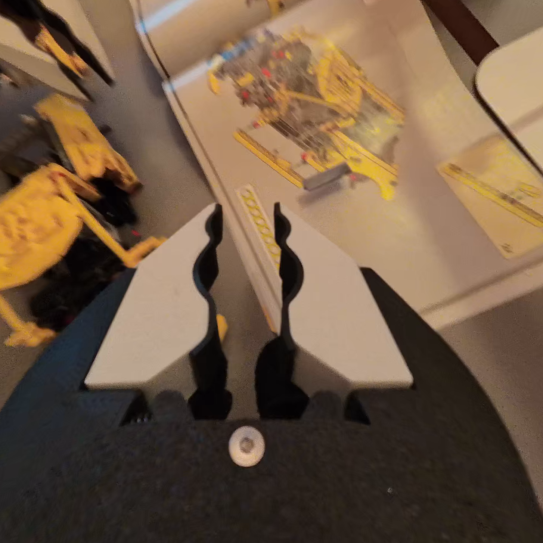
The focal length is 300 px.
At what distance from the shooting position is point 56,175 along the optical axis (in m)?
0.175

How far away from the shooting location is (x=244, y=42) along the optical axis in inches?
8.44

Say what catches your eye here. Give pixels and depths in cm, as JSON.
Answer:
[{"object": "open instruction booklet", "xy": [340, 229], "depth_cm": 21.0}]

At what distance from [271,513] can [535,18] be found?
331mm

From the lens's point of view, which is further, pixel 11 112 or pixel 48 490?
pixel 11 112

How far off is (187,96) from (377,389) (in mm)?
234

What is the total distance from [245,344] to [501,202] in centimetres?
19.0

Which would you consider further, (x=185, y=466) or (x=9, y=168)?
(x=9, y=168)

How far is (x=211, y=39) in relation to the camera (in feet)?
0.732

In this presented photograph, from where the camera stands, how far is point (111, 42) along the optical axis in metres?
0.268

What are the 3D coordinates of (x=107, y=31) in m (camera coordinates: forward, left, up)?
(0.272, 0.169, 0.248)

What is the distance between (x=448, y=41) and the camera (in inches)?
8.58

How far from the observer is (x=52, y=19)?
0.158 m

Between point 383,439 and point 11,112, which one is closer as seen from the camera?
point 383,439

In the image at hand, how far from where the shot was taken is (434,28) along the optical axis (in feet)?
0.724

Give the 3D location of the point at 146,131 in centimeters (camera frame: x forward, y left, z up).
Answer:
(24.7, 11.2, 12.6)

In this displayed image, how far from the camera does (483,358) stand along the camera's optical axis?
0.626 feet

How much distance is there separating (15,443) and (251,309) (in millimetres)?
162
